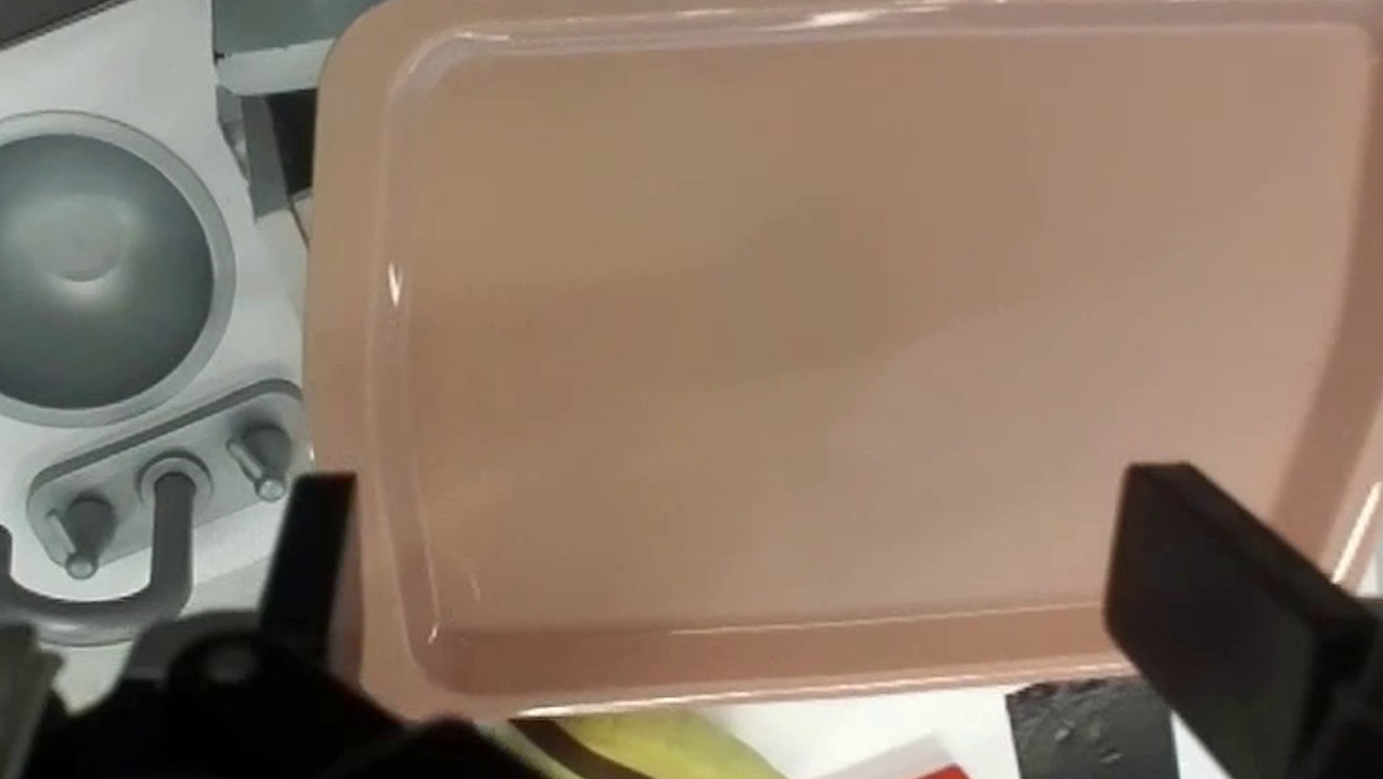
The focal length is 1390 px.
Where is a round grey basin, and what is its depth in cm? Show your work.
Pixel: (63, 227)
Edge pixels: (63, 114), (63, 424)
Apparent size = 424 - 114 = 310 px
Real size: about 15.7 cm
Depth = focal length * real size / apparent size = 1390 * 15.7 / 310 = 70.4 cm
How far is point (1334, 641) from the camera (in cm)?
12.6
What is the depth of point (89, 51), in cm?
65.0
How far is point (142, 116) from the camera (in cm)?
66.2
